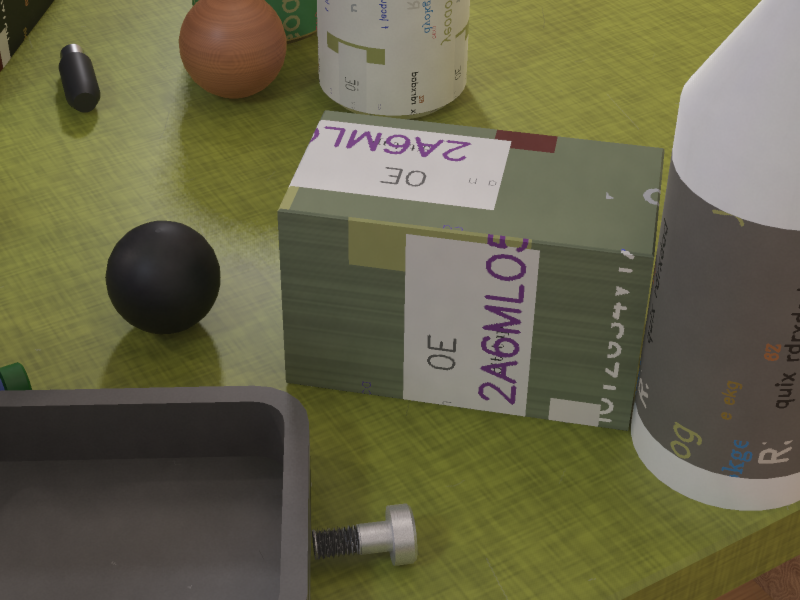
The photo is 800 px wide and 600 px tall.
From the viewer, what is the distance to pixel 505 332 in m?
0.49

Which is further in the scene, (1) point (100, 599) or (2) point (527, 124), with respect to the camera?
(2) point (527, 124)

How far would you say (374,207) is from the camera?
1.567 ft

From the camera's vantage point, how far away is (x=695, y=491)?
1.568 feet

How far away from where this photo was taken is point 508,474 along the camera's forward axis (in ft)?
1.60

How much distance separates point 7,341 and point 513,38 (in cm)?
32.2

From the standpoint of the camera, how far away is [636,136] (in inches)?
26.10

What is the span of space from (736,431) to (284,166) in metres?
0.26

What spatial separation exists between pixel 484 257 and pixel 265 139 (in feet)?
0.70

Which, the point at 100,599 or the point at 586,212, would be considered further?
the point at 586,212

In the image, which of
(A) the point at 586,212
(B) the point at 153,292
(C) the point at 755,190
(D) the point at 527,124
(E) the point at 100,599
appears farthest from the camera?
(D) the point at 527,124

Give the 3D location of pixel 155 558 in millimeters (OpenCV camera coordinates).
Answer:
(-77, 82, 453)

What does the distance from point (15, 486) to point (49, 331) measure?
85 millimetres

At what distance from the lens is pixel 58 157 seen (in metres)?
0.64

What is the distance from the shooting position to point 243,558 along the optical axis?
454 millimetres

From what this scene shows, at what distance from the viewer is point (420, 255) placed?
0.48 metres

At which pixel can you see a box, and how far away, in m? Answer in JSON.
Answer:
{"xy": [469, 267], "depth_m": 0.475}

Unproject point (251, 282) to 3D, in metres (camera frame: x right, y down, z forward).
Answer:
(-0.059, -0.007, 0.572)
